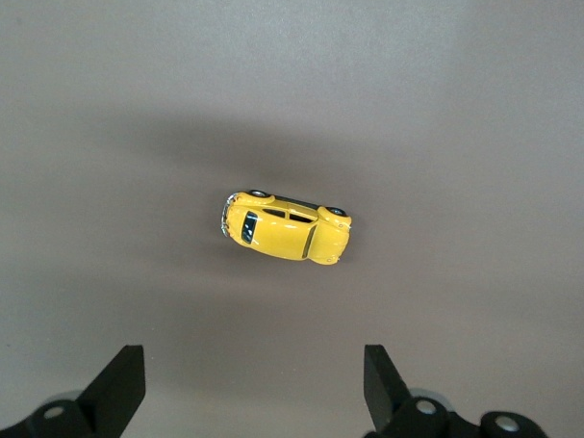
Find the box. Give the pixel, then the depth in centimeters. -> I don't see any box in this image.
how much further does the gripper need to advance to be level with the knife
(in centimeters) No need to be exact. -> I can't spot any knife.
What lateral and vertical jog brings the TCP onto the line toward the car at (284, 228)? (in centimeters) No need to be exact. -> Depth aside, aligning with the car at (284, 228) needs a move of 1 cm right and 4 cm up.
